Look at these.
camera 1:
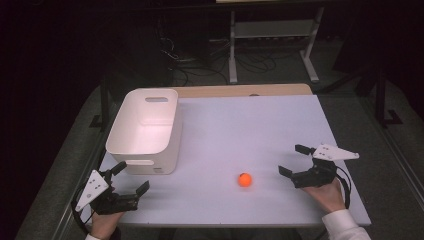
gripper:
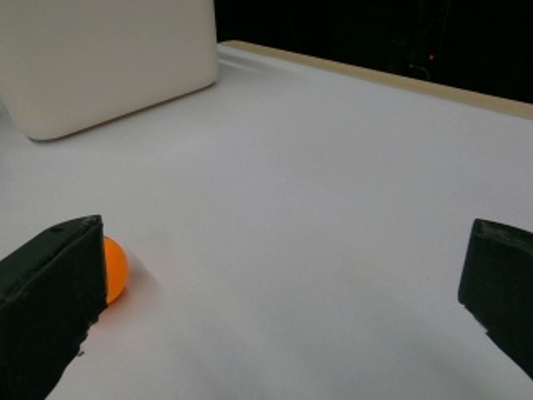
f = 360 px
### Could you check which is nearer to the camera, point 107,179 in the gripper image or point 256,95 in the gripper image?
Point 107,179 in the gripper image.

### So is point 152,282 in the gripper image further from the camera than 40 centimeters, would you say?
No.

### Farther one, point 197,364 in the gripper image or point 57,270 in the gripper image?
Point 197,364 in the gripper image.

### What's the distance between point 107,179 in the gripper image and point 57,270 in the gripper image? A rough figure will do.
About 25 centimeters.

